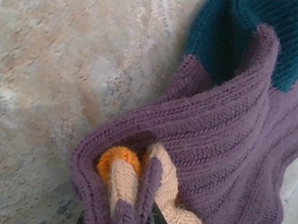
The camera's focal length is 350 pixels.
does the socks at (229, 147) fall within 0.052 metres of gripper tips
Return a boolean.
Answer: true
